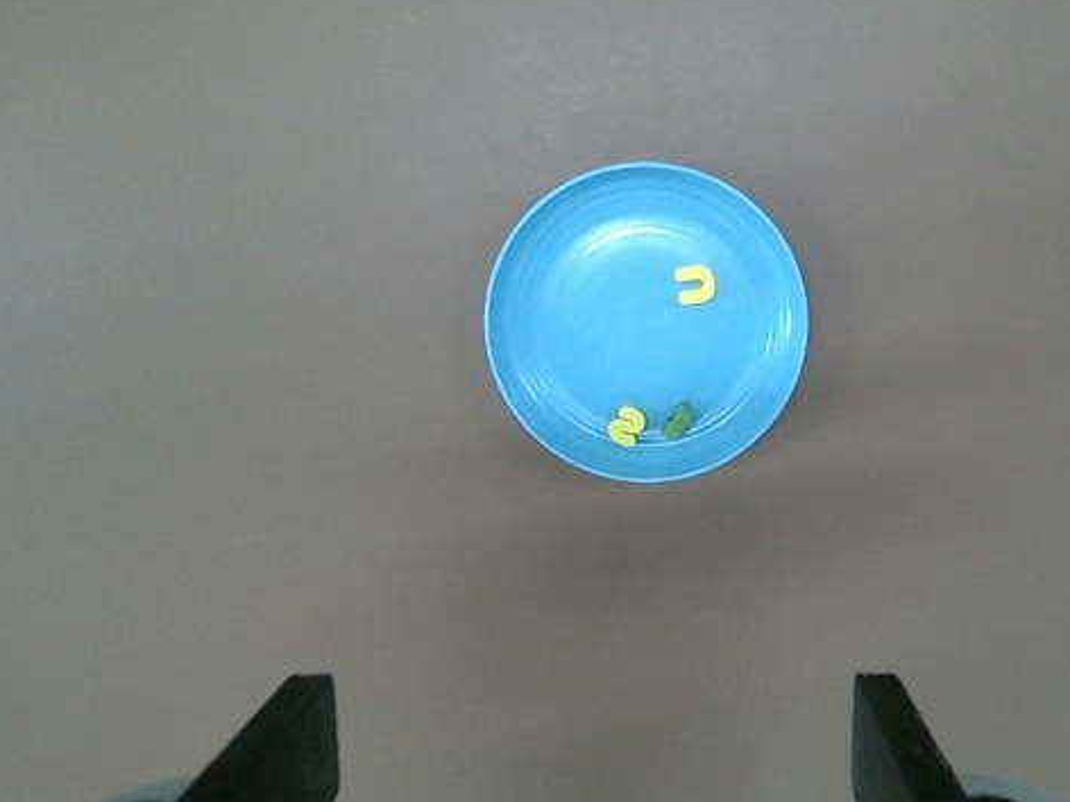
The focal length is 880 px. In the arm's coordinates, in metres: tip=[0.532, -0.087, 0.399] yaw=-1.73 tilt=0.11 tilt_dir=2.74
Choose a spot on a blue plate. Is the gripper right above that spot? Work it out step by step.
Blue plate: at (592, 338)
Spot straight below the gripper: (652, 336)
Gap right in the image ≈ -0.037 m
Gap up in the image ≈ 0.000 m
Image right, in the arm's axes = (cos(yaw), sin(yaw)) = (cos(-1.73), sin(-1.73)) = (-0.159, -0.987)
Image up, in the arm's axes = (-sin(yaw), cos(yaw)) = (0.987, -0.159)
Move = gap right * image right + gap up * image up = -0.037 * (-0.159, -0.987) + 0.000 * (0.987, -0.159) = (0.006, 0.037) m
New position = tip + move = (0.532, -0.087) + (0.006, 0.037) = (0.538, -0.050) m
Length of the move = sqrt(0.006^2 + 0.037^2) = 0.037 m
Lined up (within 0.02 m)? 0.037 >= 0.02, so no
